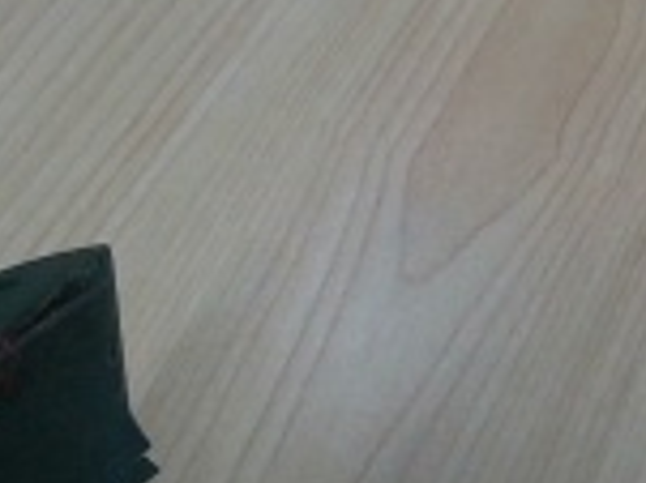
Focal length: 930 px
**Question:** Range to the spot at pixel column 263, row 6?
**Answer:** approx. 7.5 inches

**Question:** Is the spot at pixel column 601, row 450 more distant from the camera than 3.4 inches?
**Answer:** yep

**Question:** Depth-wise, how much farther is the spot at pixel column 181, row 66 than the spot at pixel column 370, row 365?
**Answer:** approx. 1.9 inches

